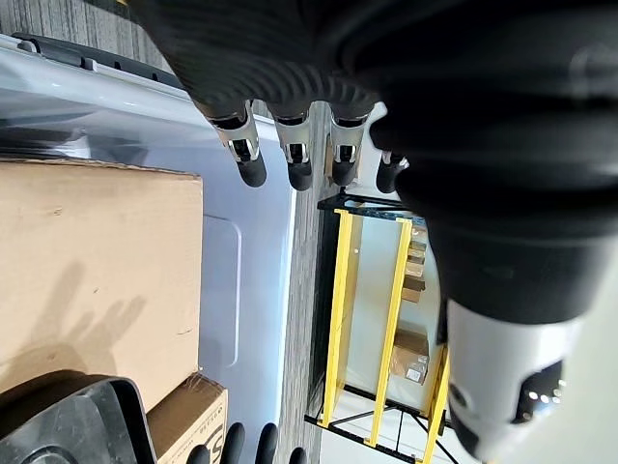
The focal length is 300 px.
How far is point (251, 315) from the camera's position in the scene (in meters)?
0.441

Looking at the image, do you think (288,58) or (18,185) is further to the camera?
(18,185)

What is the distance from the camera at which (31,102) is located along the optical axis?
0.494 feet

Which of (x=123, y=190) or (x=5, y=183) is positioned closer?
(x=5, y=183)

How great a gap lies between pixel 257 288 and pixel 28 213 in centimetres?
26.9

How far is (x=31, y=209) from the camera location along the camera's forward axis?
7.62 inches

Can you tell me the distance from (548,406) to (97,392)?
297 mm

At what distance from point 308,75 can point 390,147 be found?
0.100 feet

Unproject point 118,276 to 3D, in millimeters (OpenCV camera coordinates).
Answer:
(-170, 24, 261)

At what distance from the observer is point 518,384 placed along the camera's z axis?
0.211 ft

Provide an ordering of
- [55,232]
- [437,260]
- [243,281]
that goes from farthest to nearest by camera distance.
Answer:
[243,281] → [55,232] → [437,260]

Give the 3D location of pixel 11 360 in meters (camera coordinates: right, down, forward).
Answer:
(-0.202, 0.073, 0.199)

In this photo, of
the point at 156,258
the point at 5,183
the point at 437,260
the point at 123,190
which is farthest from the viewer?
the point at 156,258

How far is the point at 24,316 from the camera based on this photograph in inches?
7.92

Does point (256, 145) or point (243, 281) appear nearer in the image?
point (256, 145)

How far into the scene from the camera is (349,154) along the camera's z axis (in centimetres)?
15.8

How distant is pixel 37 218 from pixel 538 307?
0.870ft

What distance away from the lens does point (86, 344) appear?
24.8cm

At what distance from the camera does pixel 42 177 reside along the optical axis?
0.195 meters

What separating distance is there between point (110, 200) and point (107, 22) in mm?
483

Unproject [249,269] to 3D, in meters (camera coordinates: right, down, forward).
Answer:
(-0.094, 0.028, 0.426)

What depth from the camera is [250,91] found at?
8.7cm

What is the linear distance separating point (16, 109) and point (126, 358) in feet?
0.724
